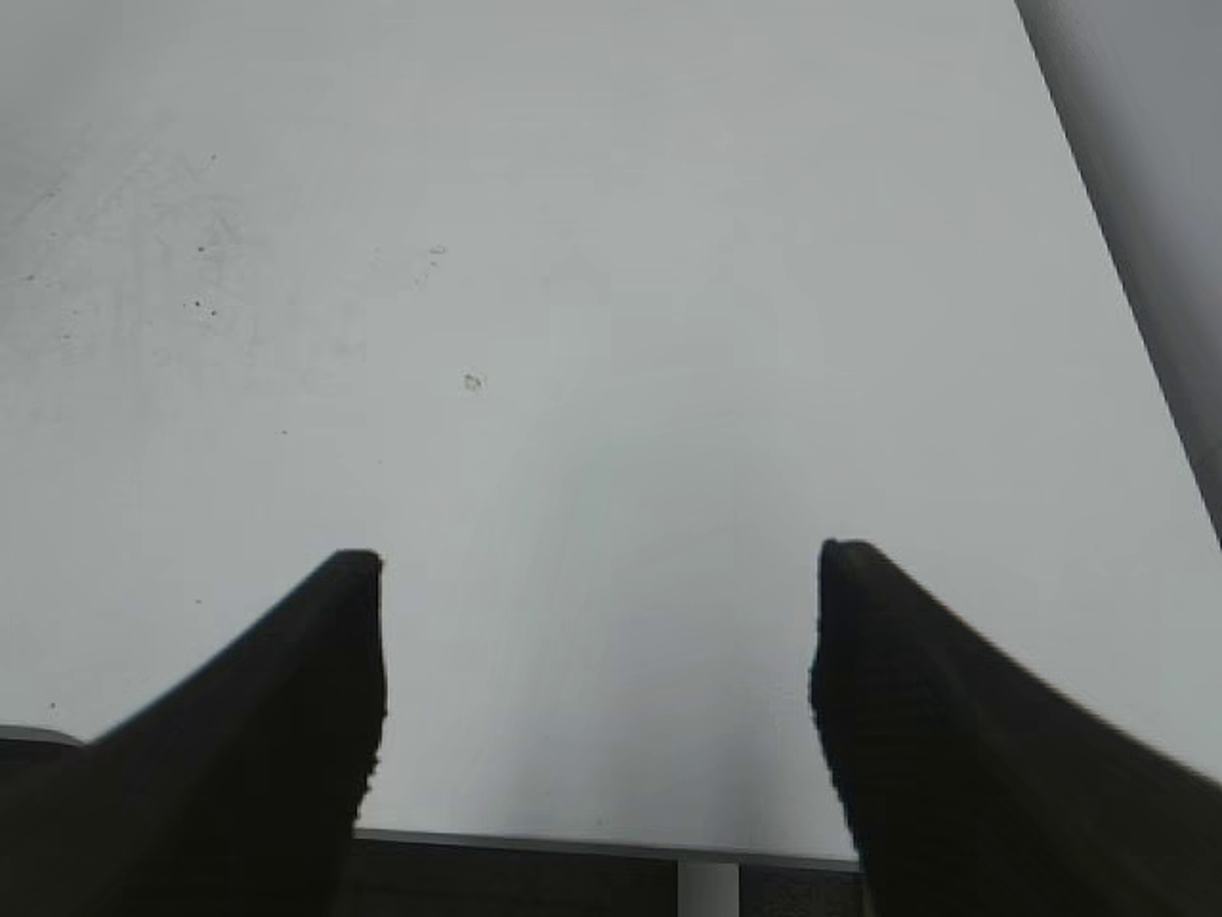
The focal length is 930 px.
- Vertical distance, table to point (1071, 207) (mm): 0
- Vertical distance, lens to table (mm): 324
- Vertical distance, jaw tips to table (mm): 210
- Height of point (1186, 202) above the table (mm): 24
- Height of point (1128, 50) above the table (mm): 33
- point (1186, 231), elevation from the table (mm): 17
